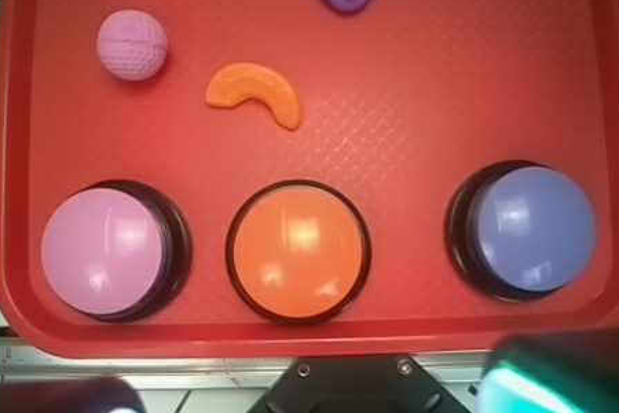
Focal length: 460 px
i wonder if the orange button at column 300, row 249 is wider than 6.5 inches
no
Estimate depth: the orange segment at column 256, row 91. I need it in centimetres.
27.2 centimetres
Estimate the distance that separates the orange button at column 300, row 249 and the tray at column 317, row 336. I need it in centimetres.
5.8 centimetres
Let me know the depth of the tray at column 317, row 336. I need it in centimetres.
26.9 centimetres
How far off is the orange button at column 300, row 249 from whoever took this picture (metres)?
0.245 metres
